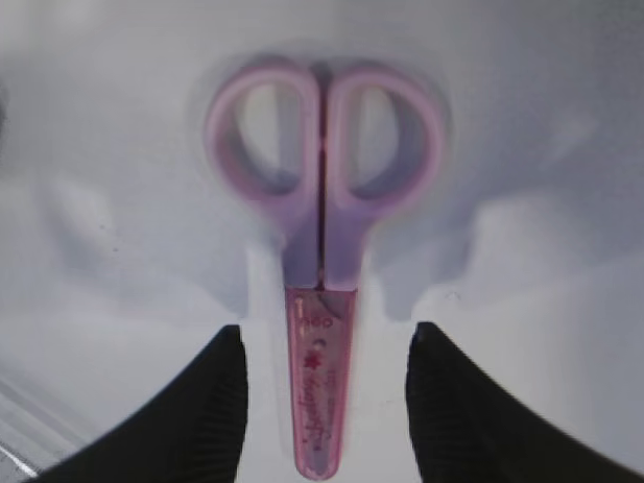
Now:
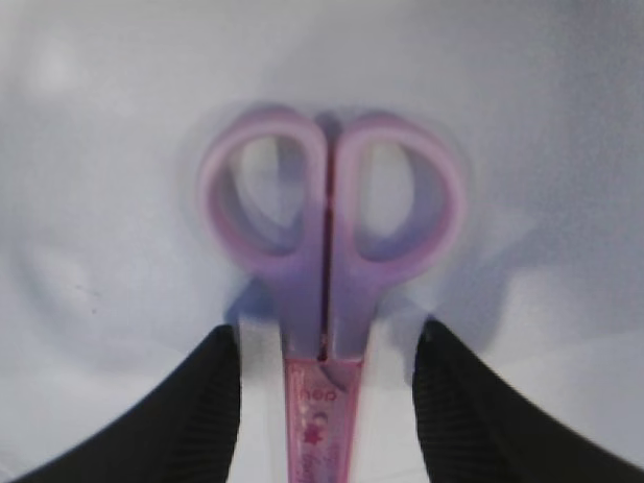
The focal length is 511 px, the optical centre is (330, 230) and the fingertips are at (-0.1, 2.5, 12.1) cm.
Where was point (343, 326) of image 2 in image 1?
[337, 259]
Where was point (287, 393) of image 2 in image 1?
[289, 321]
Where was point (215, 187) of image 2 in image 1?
[221, 132]
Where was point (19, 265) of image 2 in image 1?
[46, 202]
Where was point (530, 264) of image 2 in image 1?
[504, 199]
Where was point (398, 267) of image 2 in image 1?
[385, 204]
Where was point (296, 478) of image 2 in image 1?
[298, 401]
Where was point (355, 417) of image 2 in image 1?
[350, 342]
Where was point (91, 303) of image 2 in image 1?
[113, 242]
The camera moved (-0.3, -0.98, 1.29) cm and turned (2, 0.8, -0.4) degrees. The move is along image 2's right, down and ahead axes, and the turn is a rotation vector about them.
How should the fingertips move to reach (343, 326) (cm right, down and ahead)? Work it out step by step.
In image 1: (337, 259)
Lens distortion: small
Corrected for the turn = (337, 259) rotated by (-2, -0.8, 0.4) degrees = (330, 277)
Disparity in y = 277 - 326 = -49 px
Pixels from centre = 277 - 230 = 47 px
Depth = (focal length * move down - pixels from centre * move ahead) / disparity = (511 * (-0.98) - 47 * 1.29) / (-49) = (-500.78 - 60.63) / (-49) = -561.41 / (-49) = 11.5 cm
Right of the camera = (x - centre x) * depth / focal length = (343 - 330) * 11.5 / 511 = 0.3 cm
Down from the camera = (y - centre y) * depth / focal length = (326 - 230) * 11.5 / 511 = 2.2 cm
From the fingertips = (right, down, depth) - fingertips = (0.3, 2.2, 11.5) - (-0.1, 2.5, 12.1) = (0.4, -0.3, -0.6) cm
Is that point where the fingertips would close? yes
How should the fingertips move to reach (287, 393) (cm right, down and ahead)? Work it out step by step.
In image 1: (289, 321)
Lens distortion: small
Corrected for the turn = (289, 321) rotated by (-2, -0.8, 0.4) degrees = (281, 339)
Disparity in y = 339 - 393 = -54 px
Pixels from centre = 339 - 230 = 109 px
Depth = (focal length * move down - pixels from centre * move ahead) / disparity = (511 * (-0.98) - 109 * 1.29) / (-54) = (-500.78 - 140.61) / (-54) = -641.39 / (-54) = 11.9 cm
Right of the camera = (x - centre x) * depth / focal length = (287 - 330) * 11.9 / 511 = -1.0 cm
Down from the camera = (y - centre y) * depth / focal length = (393 - 230) * 11.9 / 511 = 3.8 cm
From the fingertips = (right, down, depth) - fingertips = (-1.0, 3.8, 11.9) - (-0.1, 2.5, 12.1) = (-0.9, 1.3, -0.2) cm
Is that point where the fingertips would close? maybe
